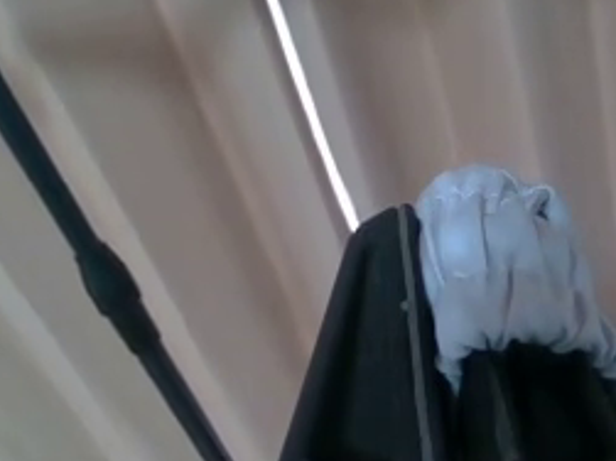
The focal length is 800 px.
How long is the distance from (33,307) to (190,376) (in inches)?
8.32

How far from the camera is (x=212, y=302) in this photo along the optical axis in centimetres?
98.3

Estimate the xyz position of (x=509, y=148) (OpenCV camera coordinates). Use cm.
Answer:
(20.0, -8.2, 80.4)

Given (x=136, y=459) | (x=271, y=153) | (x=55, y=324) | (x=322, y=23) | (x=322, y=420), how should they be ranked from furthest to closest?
(x=136, y=459), (x=55, y=324), (x=271, y=153), (x=322, y=23), (x=322, y=420)

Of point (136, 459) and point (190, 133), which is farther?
point (136, 459)

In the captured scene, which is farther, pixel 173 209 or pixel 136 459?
pixel 136 459

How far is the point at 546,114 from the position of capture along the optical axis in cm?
77.0

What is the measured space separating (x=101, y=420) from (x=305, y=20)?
692 millimetres

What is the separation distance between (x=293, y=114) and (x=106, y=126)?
18.5cm

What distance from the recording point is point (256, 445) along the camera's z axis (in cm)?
114.1

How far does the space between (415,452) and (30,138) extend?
0.485 metres

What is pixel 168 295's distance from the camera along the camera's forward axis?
944 mm

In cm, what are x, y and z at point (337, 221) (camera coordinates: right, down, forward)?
(3.2, -1.0, 86.8)

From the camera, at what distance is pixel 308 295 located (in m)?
0.986

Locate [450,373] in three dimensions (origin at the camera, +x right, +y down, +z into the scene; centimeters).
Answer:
(1.8, 1.8, 10.2)

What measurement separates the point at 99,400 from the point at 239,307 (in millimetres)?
260

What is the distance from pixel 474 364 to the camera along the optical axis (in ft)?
0.327

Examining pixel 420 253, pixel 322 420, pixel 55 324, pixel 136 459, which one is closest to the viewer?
pixel 322 420

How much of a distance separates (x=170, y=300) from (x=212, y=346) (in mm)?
98

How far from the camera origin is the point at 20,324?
3.471 feet

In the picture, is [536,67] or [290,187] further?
[290,187]

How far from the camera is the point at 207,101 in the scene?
84.9 cm

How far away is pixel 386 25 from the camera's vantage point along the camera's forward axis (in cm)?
75.5
